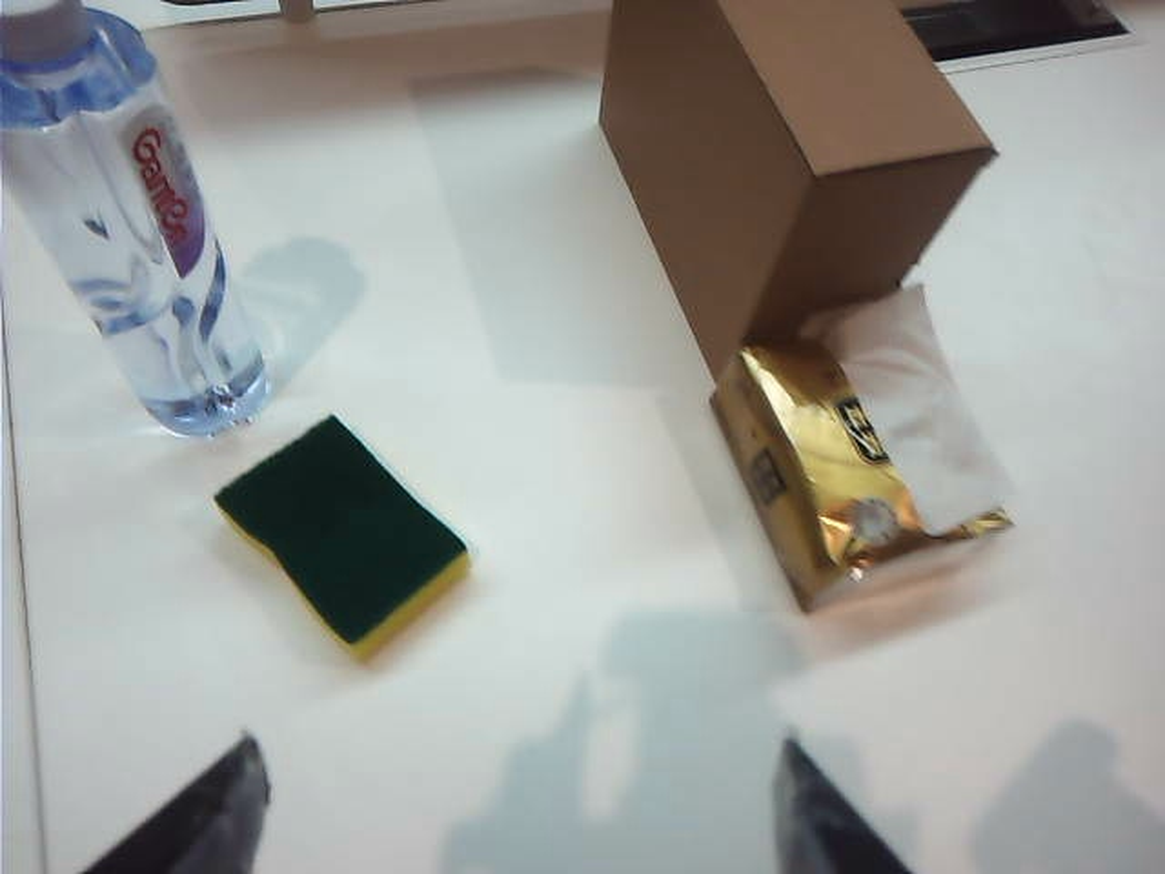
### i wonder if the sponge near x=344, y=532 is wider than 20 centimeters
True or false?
False.

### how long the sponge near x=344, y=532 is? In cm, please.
I'd guess 10.4 centimeters.

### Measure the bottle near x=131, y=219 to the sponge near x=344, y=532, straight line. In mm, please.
Somewhere around 161 millimeters.

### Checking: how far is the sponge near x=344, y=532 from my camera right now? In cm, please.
It's about 39.2 centimeters away.

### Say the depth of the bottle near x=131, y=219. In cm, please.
It's roughly 30.4 centimeters from the lens.

